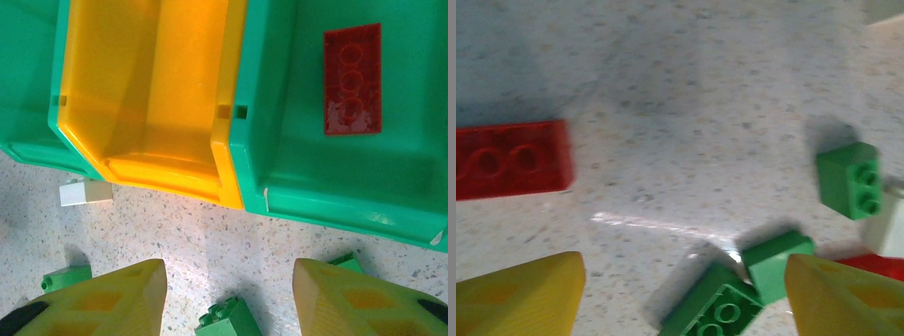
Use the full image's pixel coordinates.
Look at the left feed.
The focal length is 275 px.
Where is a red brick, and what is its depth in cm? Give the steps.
Position in the image: (351, 78)
Edge pixels: (352, 28), (353, 134)
Apparent span = √((353 - 352)² + (134 - 28)²) = 106 px
Physical span ≈ 6.3 cm
Depth = focal length · physical span / apparent span = 275 · 6.3 / 106 = 16.3 cm
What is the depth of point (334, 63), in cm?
16.6
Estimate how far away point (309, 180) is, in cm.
19.1
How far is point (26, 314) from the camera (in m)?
0.06
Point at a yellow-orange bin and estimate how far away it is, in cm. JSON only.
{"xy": [140, 92], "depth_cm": 23.0}
